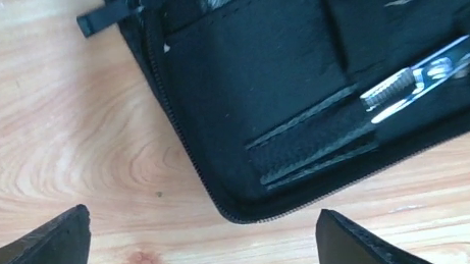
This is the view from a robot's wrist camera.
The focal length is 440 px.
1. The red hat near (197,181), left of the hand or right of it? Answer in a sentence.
There isn't a red hat in this view.
